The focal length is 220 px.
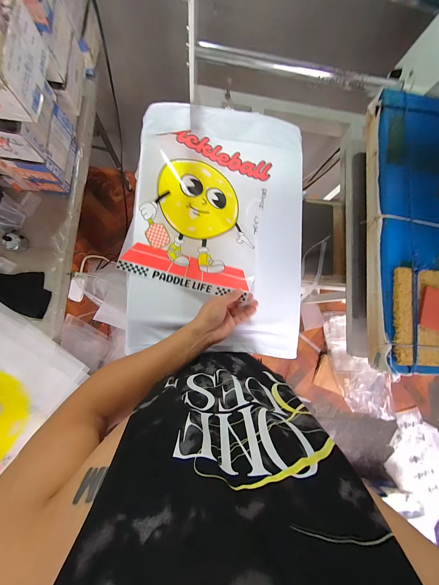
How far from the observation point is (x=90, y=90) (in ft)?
2.159

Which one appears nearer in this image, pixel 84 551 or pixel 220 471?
pixel 84 551

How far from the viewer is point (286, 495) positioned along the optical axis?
6.98 inches

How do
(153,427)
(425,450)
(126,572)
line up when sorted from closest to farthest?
(126,572), (153,427), (425,450)

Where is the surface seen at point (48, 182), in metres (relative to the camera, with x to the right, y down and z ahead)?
(-0.442, -0.285, 0.570)

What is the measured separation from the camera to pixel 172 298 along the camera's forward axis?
1.621ft

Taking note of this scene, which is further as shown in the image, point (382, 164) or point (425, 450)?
point (425, 450)

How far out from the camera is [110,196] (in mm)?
1417

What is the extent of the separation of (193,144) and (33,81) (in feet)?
0.955

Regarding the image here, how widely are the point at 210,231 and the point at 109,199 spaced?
1257mm

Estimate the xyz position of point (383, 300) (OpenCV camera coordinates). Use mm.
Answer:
(328, 16, 441)

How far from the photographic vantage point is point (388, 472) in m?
1.520

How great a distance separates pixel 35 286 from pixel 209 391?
57.1cm

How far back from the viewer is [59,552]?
14.1 cm

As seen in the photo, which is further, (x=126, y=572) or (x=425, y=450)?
(x=425, y=450)

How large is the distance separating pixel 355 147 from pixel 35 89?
2.377ft

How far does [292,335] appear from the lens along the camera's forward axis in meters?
0.528

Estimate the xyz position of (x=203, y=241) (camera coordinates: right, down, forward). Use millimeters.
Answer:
(-37, -113, 488)

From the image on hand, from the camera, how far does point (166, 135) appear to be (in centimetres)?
49.4

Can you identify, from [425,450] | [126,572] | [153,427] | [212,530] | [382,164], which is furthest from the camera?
[425,450]

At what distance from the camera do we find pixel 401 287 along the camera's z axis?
1.399 ft

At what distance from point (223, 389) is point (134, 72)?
38.96 inches

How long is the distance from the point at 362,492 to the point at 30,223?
0.851 meters
